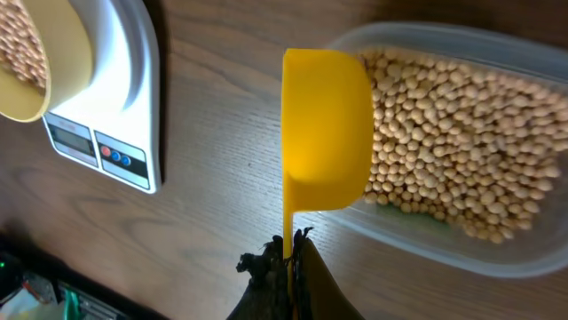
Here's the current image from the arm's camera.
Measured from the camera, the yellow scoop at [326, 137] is 9.5 cm away.
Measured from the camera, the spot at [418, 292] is 27.2 cm away.
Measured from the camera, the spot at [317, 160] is 9.5 cm away.
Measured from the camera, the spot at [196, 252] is 35.8 cm away.
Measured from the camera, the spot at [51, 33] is 19.9 cm away.
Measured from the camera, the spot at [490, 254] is 16.4 cm away.
